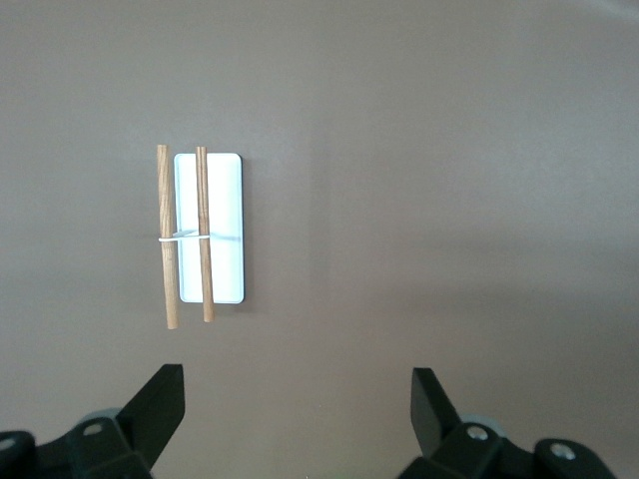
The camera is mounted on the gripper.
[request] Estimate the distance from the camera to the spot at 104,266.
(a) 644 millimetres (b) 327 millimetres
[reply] (a)
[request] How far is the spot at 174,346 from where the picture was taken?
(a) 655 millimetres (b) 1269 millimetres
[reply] (a)
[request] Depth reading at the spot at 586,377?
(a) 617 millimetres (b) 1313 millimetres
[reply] (a)
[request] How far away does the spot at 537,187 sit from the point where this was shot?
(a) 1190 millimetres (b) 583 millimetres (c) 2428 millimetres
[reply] (b)
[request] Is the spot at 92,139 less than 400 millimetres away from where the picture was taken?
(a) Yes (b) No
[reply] (b)
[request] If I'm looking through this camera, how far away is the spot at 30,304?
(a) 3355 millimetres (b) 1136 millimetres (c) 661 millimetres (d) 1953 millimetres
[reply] (c)
